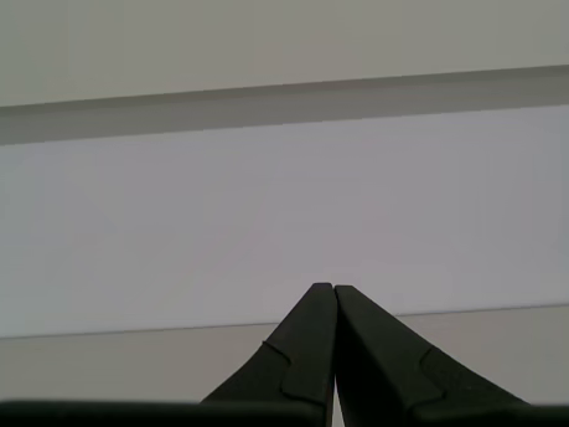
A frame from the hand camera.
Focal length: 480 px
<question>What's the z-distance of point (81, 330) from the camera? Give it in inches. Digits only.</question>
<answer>20.4</answer>
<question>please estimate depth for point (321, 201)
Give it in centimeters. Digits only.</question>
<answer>46.4</answer>
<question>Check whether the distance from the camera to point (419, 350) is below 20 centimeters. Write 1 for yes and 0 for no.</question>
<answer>1</answer>
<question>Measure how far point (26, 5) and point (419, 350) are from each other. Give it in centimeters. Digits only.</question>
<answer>42.1</answer>
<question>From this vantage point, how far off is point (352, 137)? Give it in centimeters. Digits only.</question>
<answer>44.2</answer>
